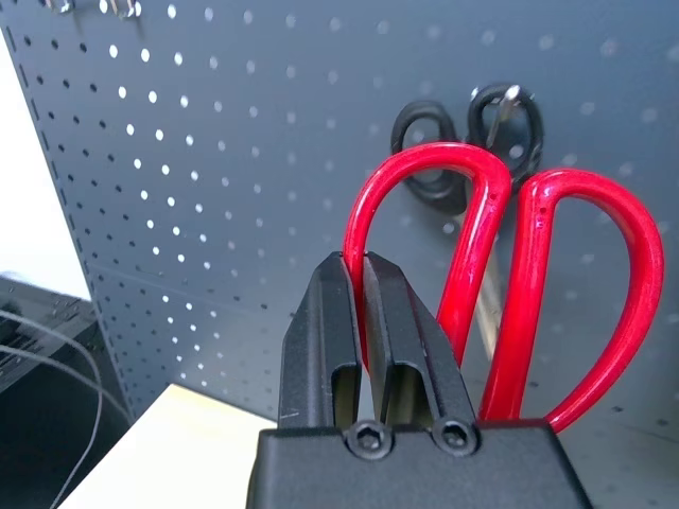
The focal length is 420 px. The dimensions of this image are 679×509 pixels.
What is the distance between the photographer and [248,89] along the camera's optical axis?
0.780 feet

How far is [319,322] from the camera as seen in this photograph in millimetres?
96

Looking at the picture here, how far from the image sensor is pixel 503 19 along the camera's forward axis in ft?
0.59

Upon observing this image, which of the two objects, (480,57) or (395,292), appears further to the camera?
(480,57)

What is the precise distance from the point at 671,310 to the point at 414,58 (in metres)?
0.18

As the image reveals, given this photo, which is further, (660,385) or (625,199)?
(660,385)

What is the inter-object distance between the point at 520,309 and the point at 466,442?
0.199 ft

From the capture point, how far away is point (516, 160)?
202mm

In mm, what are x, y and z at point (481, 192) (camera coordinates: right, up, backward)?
(40, 18, -119)

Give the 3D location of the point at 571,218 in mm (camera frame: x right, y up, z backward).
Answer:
(117, 19, -210)

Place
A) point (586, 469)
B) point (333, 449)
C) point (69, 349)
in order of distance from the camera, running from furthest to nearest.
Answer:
point (69, 349) → point (586, 469) → point (333, 449)

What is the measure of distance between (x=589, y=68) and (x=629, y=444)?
0.21 m

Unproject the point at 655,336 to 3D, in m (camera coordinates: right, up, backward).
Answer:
(0.164, -0.042, -0.215)

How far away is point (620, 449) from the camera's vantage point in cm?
24.8

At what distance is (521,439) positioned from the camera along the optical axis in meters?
0.07

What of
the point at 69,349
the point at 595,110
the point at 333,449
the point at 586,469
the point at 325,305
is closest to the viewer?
the point at 333,449

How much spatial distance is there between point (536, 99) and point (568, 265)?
0.295ft

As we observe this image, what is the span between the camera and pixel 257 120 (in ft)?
0.81

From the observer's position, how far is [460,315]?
11.6cm

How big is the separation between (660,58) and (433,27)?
3.63 inches

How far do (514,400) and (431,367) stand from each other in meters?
0.05

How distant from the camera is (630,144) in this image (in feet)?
0.60
